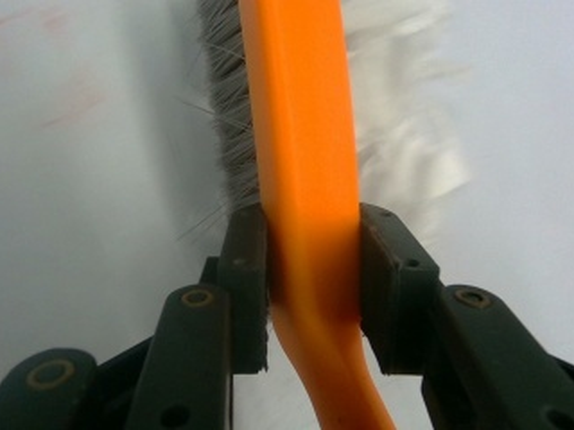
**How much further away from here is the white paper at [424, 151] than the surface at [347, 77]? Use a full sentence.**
From the viewpoint, the white paper at [424, 151] is farther than the surface at [347, 77] by approximately 94 mm.

